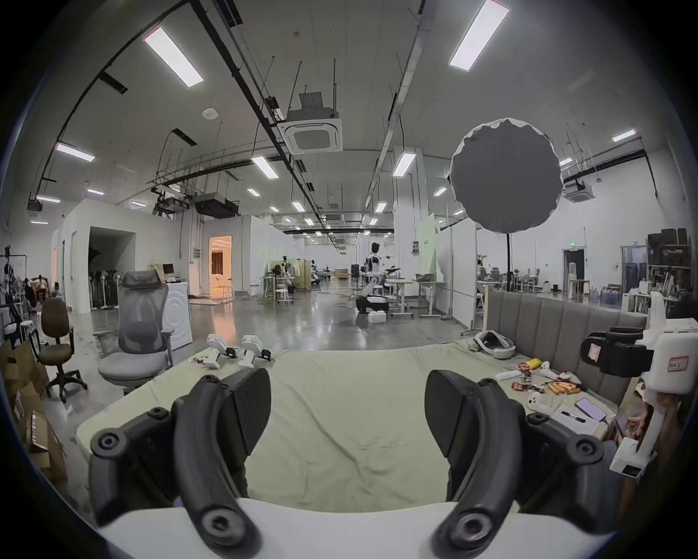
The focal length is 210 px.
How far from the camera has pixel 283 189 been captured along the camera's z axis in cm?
744.3

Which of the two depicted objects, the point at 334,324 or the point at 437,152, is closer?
the point at 334,324

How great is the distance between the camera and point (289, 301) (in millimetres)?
5895

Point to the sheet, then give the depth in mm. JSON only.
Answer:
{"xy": [352, 415], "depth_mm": 616}

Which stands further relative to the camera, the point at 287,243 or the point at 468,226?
the point at 287,243

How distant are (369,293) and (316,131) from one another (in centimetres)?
343.2

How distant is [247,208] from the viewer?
7244mm

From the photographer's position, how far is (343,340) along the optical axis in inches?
111.11

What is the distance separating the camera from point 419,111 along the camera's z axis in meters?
4.075

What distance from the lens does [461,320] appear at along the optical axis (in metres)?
3.195

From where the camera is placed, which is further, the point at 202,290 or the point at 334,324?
the point at 202,290

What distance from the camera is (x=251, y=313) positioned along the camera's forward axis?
452.1 cm

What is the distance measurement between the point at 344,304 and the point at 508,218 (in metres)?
4.745

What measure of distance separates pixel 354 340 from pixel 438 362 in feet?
6.266

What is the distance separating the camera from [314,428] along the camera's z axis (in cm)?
54.1

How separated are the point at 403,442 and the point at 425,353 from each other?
72.5 cm

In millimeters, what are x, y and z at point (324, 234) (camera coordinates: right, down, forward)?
(-934, -1747, 7637)

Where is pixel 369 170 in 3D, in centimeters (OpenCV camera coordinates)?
(75.5, -417.8, 710.2)
